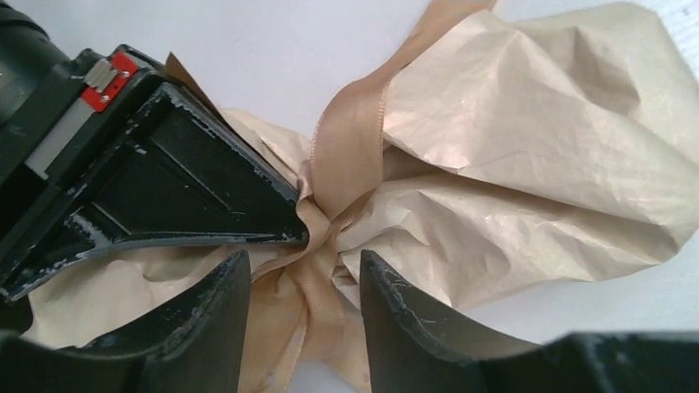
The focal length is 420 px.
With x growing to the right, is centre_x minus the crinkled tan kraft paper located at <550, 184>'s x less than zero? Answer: Yes
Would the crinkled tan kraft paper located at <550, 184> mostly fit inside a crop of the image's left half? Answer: No
